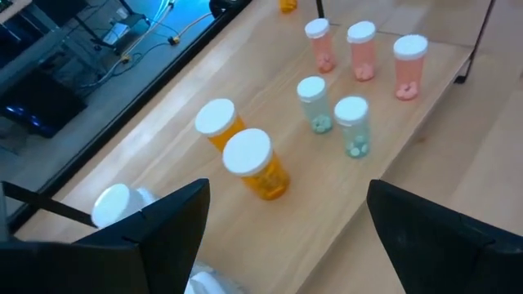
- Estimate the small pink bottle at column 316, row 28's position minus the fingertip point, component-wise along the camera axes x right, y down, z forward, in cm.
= [4.9, -15.5, 18.4]
